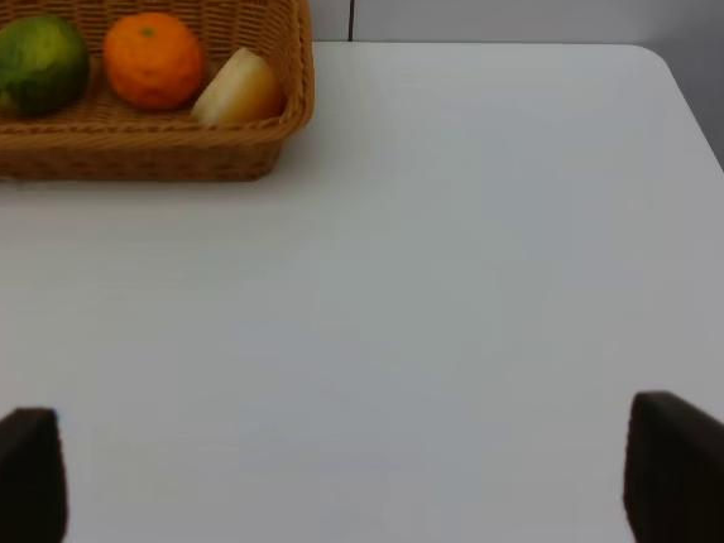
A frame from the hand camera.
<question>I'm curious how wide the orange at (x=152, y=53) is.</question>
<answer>7.0 centimetres</answer>
